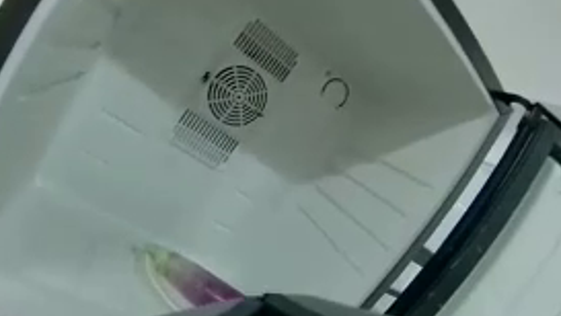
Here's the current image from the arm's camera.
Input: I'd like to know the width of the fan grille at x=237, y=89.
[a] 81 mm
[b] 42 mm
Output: a
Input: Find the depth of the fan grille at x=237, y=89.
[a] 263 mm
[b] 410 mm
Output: b
